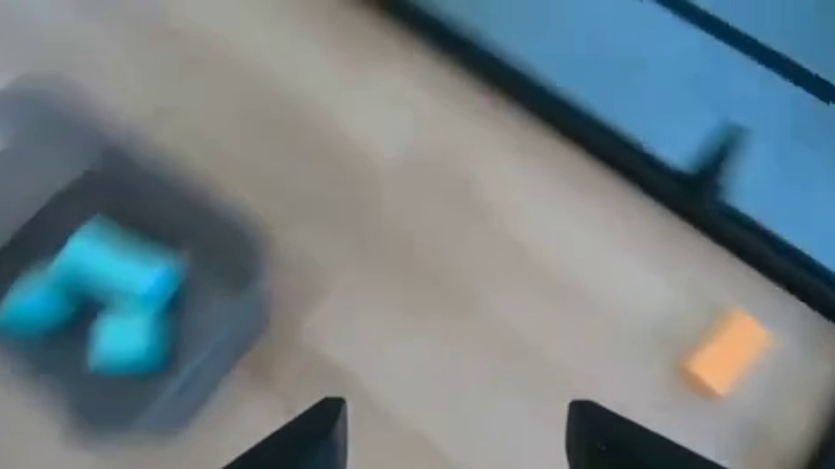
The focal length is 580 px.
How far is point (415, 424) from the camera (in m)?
0.371
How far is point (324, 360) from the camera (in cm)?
38.1
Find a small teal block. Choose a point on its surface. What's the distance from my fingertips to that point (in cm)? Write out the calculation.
Where the fingertips would meet: pixel (469, 419), depth ~ 10.9 cm
Small teal block: pixel (128, 349), depth ~ 35.1 cm
Ahead = object depth - fingertip depth = 35.1 - 10.9 = 24.2 cm
Right of the fingertips ~ -18.3 cm
Down from the fingertips ~ -0.1 cm
Total distance = sqrt(ahead**2 + right**2 + down**2) = sqrt(24.2**2 + (-18.3)**2 + (-0.1)**2) = 30.3 cm
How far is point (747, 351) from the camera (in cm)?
37.7
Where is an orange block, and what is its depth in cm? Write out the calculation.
Position in the image: (722, 360)
Edges: (698, 387), (756, 320)
Size in the image = sqrt((756 - 698)**2 + (387 - 320)**2) = 89 px
Real size ~ 5.8 cm
Distance from the camera = focal length * real size / size in the image = 580 * 5.8 / 89 = 37.8 cm
